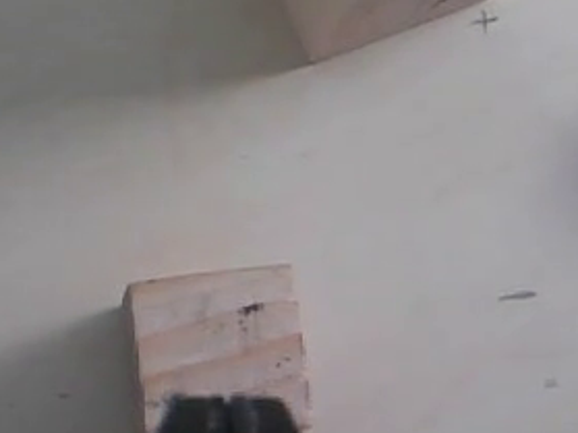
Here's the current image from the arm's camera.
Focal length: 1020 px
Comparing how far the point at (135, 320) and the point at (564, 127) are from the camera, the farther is the point at (564, 127).
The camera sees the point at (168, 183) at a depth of thirty-six centimetres.
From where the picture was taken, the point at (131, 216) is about thirty-five centimetres away.
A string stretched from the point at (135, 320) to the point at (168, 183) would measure seven centimetres.
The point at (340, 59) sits thirty-eight centimetres from the camera.
